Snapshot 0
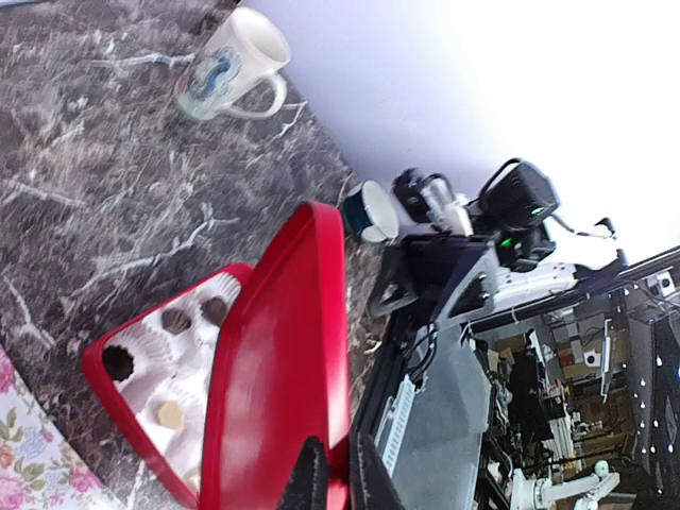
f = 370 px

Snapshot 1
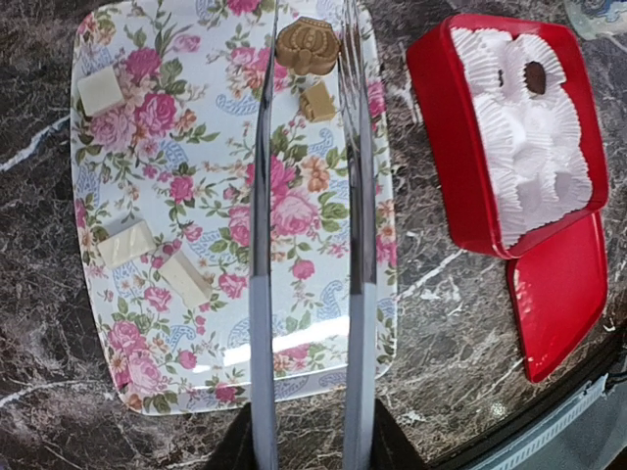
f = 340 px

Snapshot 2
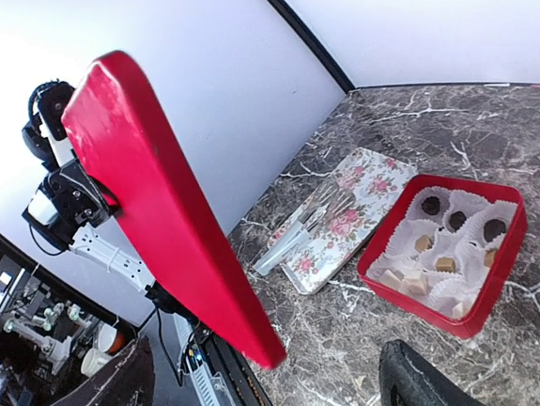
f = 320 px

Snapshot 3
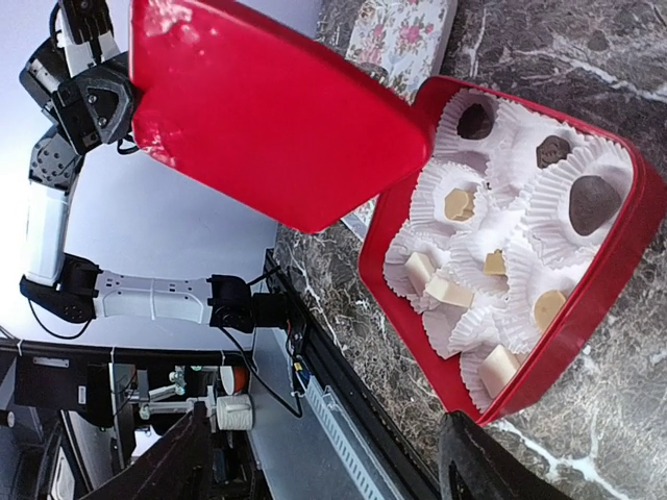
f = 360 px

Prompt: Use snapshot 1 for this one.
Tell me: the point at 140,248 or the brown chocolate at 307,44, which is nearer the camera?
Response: the brown chocolate at 307,44

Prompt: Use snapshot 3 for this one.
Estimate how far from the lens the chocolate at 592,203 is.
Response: about 15.7 centimetres

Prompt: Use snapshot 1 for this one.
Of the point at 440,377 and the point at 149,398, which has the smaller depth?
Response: the point at 149,398

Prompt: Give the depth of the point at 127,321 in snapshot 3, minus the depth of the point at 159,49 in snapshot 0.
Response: 32.5 centimetres

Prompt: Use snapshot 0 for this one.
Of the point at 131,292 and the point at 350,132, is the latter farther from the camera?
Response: yes

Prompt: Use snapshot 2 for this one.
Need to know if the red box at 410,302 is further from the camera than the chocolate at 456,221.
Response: no

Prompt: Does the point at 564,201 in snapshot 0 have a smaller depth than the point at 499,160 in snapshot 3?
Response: no

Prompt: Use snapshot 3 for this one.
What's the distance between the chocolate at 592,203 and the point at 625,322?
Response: about 7.0 centimetres

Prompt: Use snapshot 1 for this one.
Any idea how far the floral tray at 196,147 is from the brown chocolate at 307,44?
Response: about 11.9 centimetres

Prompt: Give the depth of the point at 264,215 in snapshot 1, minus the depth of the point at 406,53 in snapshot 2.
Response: -59.2 centimetres

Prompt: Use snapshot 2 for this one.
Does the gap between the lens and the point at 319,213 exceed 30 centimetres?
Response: yes

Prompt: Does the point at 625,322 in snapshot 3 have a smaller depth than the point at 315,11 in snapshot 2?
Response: yes

